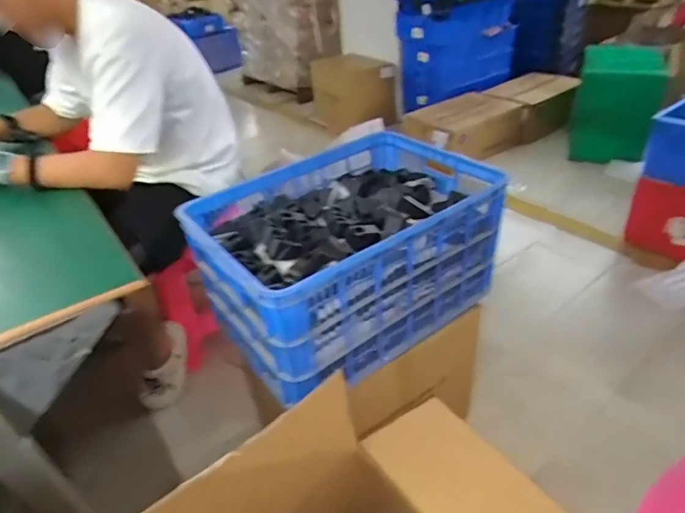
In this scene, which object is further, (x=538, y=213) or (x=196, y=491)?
(x=538, y=213)

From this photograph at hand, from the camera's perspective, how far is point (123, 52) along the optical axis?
0.961m

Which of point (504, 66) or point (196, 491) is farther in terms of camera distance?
point (504, 66)

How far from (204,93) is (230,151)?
16.4 centimetres

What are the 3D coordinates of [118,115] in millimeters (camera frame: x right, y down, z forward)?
(-506, -318, 1040)

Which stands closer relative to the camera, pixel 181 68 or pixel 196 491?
pixel 196 491

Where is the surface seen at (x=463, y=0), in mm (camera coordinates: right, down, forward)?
(629, -1333, 2400)

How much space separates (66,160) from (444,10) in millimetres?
2076

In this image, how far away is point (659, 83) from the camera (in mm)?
1903

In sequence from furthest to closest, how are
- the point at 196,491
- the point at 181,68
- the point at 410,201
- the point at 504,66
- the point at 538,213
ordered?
1. the point at 504,66
2. the point at 538,213
3. the point at 181,68
4. the point at 410,201
5. the point at 196,491

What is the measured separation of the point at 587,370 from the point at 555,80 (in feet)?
5.561

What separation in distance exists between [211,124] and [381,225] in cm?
65.6

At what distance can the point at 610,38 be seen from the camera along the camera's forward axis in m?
2.144

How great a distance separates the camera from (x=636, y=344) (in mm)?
1350

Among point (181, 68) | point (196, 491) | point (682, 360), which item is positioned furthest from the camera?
point (682, 360)

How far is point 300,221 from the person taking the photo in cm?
92.7

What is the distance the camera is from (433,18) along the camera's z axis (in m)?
2.432

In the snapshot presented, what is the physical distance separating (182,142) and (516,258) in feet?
3.726

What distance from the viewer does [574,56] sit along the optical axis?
8.026 feet

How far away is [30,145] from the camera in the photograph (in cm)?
116.9

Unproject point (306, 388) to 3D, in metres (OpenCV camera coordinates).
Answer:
(-0.065, 0.239, 0.832)

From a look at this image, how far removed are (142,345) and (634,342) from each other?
144.2 centimetres

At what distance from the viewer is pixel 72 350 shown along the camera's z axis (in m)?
0.694
